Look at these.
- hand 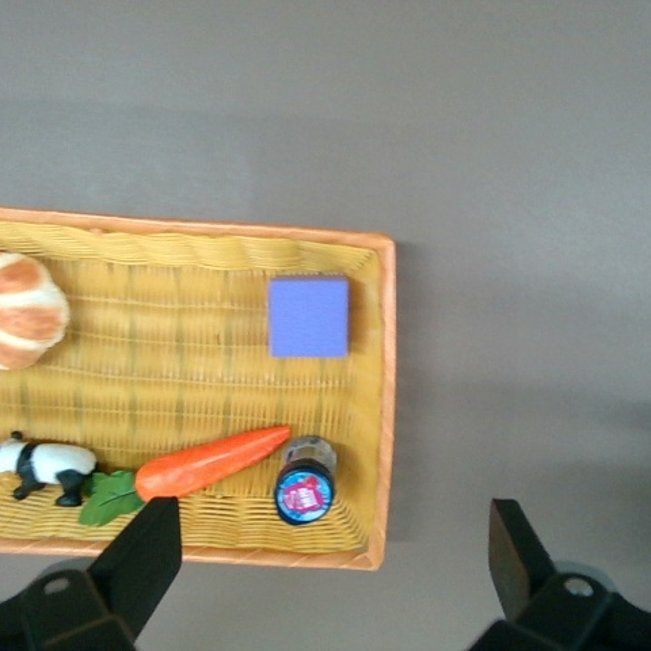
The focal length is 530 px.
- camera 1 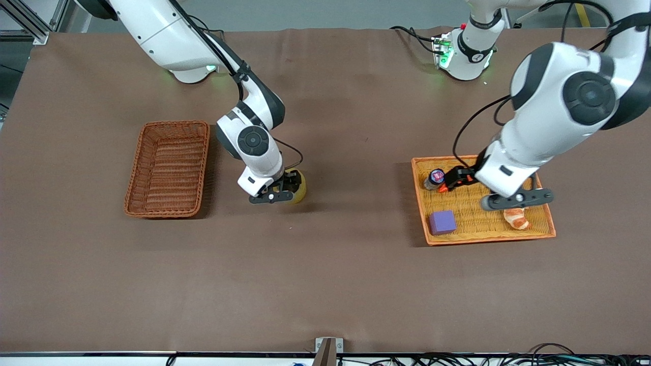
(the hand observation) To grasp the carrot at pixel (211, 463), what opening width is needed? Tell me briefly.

Probably around 3.5 centimeters.

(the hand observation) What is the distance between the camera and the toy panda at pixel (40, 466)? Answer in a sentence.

The camera is 45.5 centimeters from the toy panda at pixel (40, 466).

